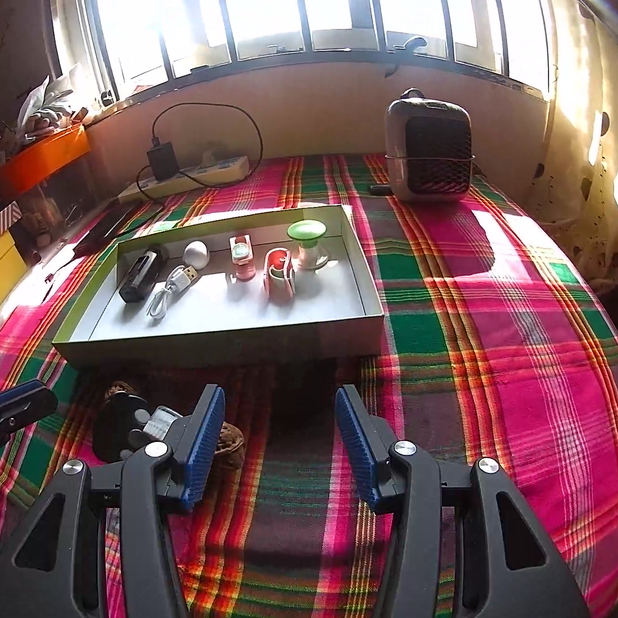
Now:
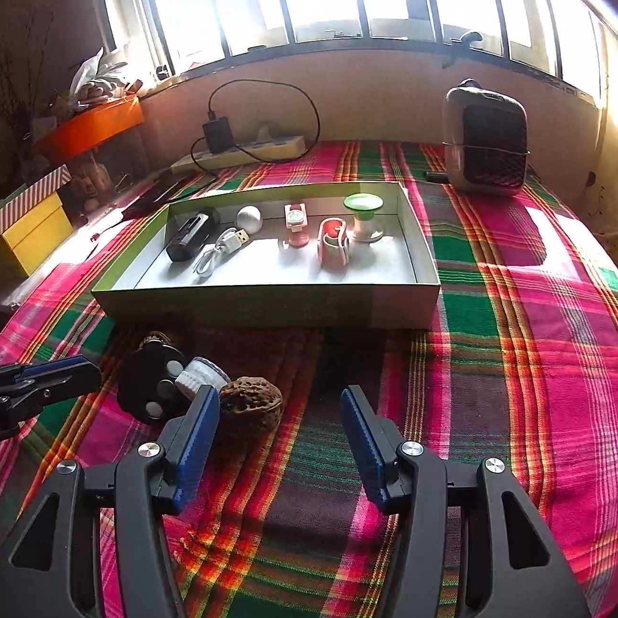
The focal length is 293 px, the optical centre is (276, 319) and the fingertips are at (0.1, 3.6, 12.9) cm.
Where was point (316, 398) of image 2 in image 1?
[275, 433]
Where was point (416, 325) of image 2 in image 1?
[365, 351]
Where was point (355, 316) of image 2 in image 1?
[304, 348]
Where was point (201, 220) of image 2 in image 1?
[150, 259]
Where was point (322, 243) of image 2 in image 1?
[268, 276]
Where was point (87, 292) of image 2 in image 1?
[47, 338]
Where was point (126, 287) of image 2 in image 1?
[84, 334]
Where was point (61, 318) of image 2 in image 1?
[25, 366]
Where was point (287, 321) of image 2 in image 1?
[240, 359]
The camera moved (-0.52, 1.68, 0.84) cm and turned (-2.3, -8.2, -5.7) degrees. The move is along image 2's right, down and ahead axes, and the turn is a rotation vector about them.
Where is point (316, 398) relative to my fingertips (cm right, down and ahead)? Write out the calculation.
In image 1: (275, 433)
Lens distortion: too large to triangulate
Depth ≈ 14.9 cm
Right of the camera = (x − centre x) × depth / focal length = (316 − 276) × 14.9 / 293 = 2.0 cm
Down from the camera = (y − centre y) × depth / focal length = (398 − 319) × 14.9 / 293 = 4.0 cm
From the fingertips = (right, down, depth) − fingertips = (2.0, 4.0, 14.9) − (0.1, 3.6, 12.9) = (1.9, 0.4, 2.0) cm
Would closing now pinch that exact spot? no
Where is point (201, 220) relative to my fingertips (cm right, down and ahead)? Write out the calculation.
In image 1: (150, 259)
Lens distortion: small
Without the rotation = (150, 259) rotated by (2.3, 8.2, 5.7) degrees = (203, 240)
Shift in y = 240 − 220 = 20 px
Pixels from centre = 240 − 319 = -79 px
Depth = (focal length × move down − pixels from centre × move ahead) / shift = (293 × 1.68 − (-79) × 0.84) / 20 = (492.24 − (-66.36)) / 20 = 558.6 / 20 = 27.9 cm
Right of the camera ≈ -7.6 cm
Down from the camera ≈ -10.0 cm
From the fingertips = (right, down, depth) − fingertips = (-7.6, -10.0, 27.9) − (0.1, 3.6, 12.9) = (-7.7, -13.6, 15.0) cm
Would closing now pinch that exact spot? no
